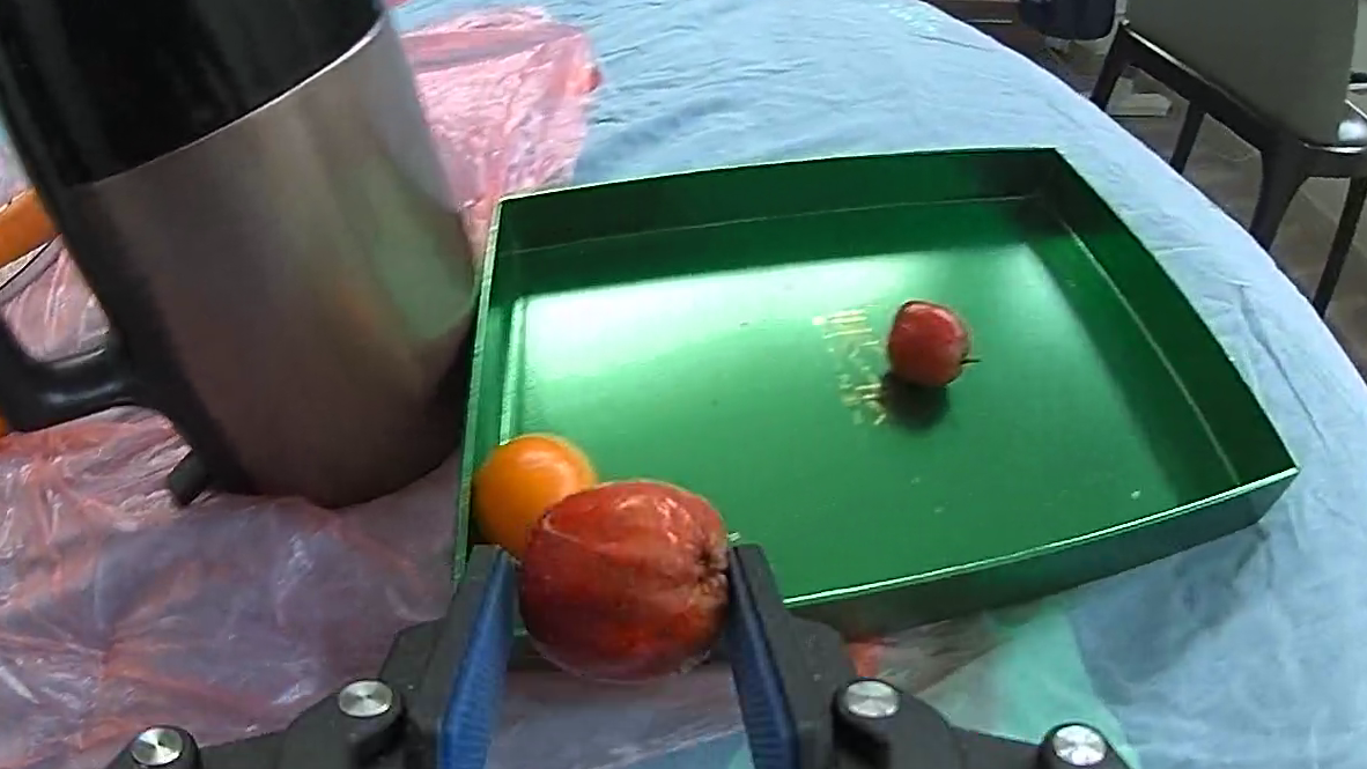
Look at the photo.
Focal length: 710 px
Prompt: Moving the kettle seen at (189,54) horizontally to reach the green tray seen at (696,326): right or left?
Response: right

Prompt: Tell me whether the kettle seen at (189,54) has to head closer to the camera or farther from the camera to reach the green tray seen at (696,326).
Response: farther

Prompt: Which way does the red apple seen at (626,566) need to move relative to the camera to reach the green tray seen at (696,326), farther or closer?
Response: farther

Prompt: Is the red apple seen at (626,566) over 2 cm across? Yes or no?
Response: Yes

